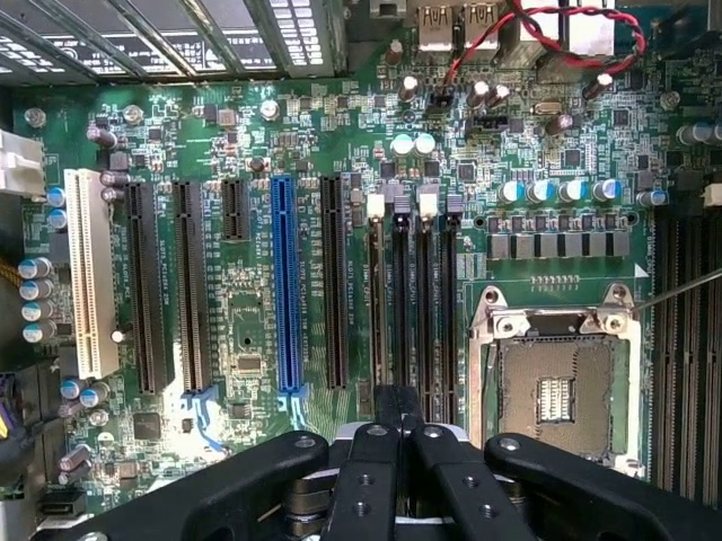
* **distance camera to pixel (102, 260):** 7 inches.
* **depth excess of pixel (205, 325) over pixel (458, 505):** 5 inches.
* **pixel (70, 201) z-depth:** 7 inches.
